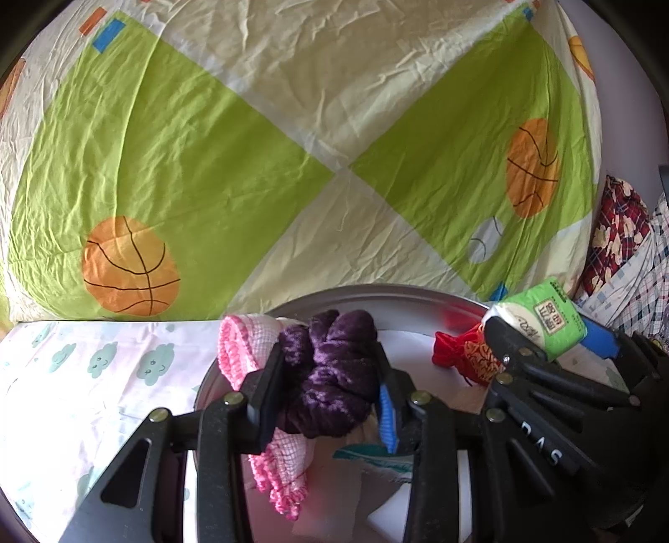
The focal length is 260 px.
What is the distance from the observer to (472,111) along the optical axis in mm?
217

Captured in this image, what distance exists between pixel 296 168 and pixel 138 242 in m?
0.181

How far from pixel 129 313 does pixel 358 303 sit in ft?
0.980

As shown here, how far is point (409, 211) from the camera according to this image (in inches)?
10.98

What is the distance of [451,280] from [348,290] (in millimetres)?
174

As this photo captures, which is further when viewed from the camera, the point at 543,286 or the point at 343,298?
the point at 343,298

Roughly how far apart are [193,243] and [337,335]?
204 mm

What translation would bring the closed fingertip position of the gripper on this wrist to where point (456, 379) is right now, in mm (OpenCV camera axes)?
(122, 54, 76)

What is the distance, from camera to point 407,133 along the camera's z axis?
8.61 inches

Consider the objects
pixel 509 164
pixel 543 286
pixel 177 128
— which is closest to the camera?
pixel 543 286

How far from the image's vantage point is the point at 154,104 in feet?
0.486

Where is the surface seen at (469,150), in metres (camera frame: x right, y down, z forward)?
(0.175, -0.165, 0.245)

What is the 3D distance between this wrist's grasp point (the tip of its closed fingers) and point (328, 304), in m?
0.111

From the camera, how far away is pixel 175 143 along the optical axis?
17.3cm

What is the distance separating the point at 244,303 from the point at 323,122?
22.4 centimetres

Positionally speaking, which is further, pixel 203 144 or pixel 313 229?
pixel 313 229

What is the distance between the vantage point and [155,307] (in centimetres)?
27.5

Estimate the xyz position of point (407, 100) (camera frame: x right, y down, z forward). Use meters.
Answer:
(0.079, -0.182, 0.193)

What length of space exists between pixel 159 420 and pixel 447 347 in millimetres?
227

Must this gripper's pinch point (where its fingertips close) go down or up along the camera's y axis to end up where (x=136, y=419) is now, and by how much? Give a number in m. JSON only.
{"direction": "down", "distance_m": 0.089}

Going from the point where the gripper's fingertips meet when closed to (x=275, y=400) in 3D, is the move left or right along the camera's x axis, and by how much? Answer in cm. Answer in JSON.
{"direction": "left", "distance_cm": 1.8}

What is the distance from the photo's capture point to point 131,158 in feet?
0.548

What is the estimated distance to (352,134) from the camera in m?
0.207

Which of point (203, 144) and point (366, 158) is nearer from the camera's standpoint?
point (203, 144)

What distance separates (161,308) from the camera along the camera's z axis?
27.9cm

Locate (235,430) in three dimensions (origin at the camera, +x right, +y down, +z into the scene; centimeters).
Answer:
(-2.8, 4.5, 6.6)

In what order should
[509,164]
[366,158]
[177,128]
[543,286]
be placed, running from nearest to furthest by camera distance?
[543,286] < [177,128] < [366,158] < [509,164]
